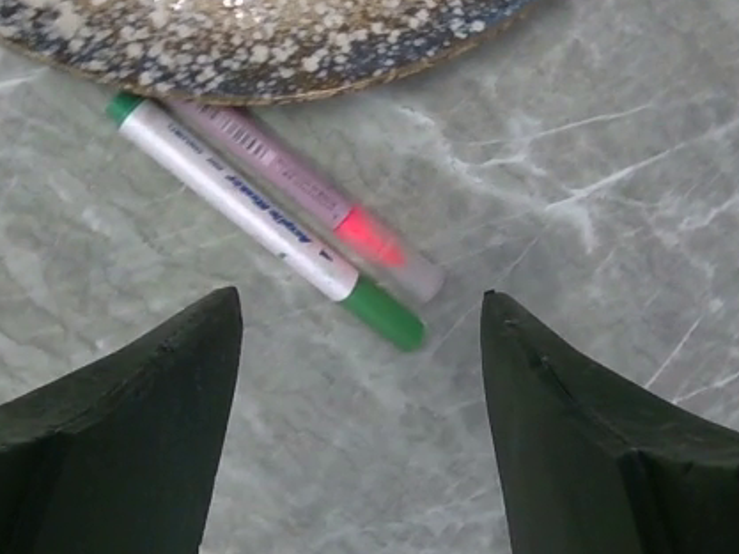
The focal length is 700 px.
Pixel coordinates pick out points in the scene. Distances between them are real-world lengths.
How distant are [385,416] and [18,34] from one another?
167 mm

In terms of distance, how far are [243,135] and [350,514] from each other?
14.5cm

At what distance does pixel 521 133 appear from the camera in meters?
0.226

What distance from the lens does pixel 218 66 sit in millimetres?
193

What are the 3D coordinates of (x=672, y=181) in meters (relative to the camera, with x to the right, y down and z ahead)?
(0.105, -0.033, 0.237)

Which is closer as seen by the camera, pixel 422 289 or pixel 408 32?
pixel 408 32

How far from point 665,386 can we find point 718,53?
12.2 centimetres

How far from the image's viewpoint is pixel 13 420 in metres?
0.084

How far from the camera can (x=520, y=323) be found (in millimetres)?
124

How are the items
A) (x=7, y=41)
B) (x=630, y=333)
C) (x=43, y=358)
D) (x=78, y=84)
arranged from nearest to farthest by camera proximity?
1. (x=7, y=41)
2. (x=78, y=84)
3. (x=43, y=358)
4. (x=630, y=333)

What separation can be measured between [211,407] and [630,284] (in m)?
0.171

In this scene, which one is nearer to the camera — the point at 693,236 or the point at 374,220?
the point at 374,220

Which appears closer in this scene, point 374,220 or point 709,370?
point 374,220

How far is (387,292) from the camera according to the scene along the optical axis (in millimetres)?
236

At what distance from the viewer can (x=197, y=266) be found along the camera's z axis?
22.8 cm

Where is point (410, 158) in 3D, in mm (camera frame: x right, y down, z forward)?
(13, -39, 224)

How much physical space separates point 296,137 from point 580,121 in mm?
94

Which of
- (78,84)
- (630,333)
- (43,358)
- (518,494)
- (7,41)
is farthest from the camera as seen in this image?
(630,333)

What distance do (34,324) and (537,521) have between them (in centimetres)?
18.5

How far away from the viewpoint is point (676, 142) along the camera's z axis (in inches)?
9.16

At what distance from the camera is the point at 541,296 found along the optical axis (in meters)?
0.245

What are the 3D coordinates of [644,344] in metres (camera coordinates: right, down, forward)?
(0.101, 0.025, 0.256)

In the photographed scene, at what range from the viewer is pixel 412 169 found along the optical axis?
8.88 inches
